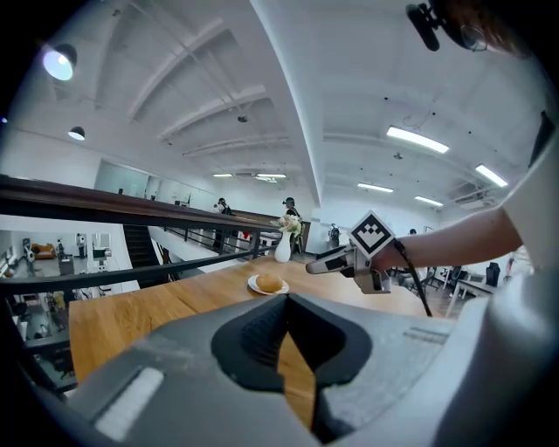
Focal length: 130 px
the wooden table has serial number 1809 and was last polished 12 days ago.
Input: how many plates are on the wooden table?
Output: there's one plate on the table.
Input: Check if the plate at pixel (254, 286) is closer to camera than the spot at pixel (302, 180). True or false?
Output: true
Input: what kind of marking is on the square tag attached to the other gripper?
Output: it has a black and white blocky pattern, like a fiducial marker.
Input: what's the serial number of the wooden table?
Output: the wooden table's serial number is 1809.
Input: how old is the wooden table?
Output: i can't tell how old the table is from a photo.
